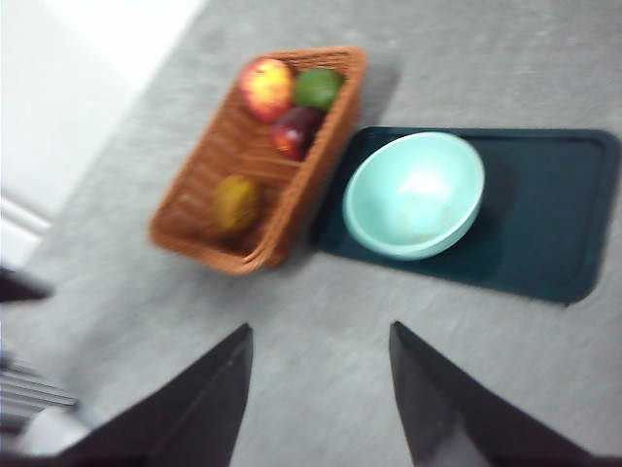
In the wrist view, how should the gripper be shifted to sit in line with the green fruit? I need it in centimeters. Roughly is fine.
0 centimeters to the left and 4 centimeters up.

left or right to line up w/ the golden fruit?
Left.

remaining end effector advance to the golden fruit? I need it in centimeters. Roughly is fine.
Approx. 36 centimeters.

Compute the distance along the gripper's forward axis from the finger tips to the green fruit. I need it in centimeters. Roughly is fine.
Approx. 42 centimeters.

